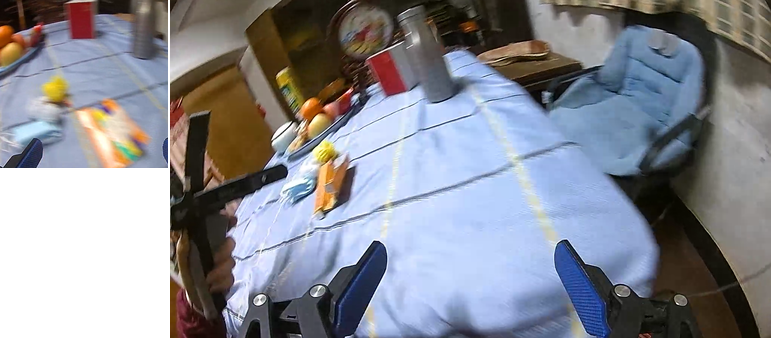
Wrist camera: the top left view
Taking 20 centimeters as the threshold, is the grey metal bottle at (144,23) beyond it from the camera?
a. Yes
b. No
a.
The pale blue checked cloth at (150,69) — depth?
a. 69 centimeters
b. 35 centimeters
b.
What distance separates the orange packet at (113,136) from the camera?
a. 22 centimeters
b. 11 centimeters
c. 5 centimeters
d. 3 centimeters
a.
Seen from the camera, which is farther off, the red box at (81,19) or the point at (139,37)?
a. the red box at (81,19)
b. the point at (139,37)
a.
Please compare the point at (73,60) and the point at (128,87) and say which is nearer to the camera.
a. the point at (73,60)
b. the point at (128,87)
b.
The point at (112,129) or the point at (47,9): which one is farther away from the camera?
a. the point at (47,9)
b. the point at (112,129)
a.
